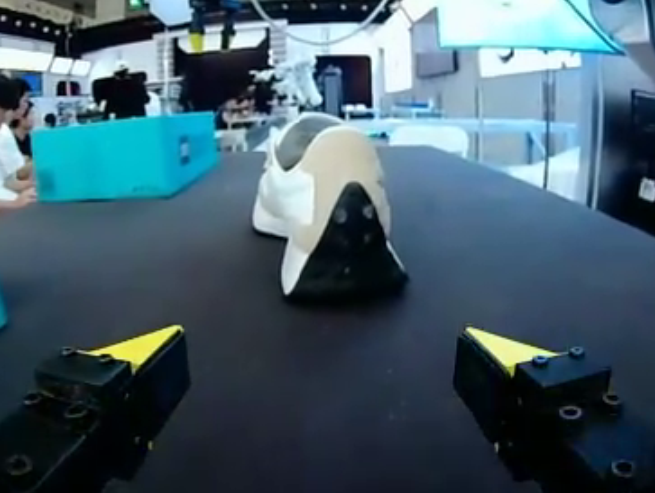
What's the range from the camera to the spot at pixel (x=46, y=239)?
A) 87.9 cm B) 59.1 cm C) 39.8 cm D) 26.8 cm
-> C)
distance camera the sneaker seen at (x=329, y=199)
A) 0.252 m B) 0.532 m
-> A)
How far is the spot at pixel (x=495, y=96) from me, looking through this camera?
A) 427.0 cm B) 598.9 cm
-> A)
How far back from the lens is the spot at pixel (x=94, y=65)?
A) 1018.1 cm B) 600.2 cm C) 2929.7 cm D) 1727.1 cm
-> B)
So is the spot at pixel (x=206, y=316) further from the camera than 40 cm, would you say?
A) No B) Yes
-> A)
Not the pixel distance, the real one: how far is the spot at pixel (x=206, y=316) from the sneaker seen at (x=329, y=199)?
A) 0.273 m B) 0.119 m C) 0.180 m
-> B)
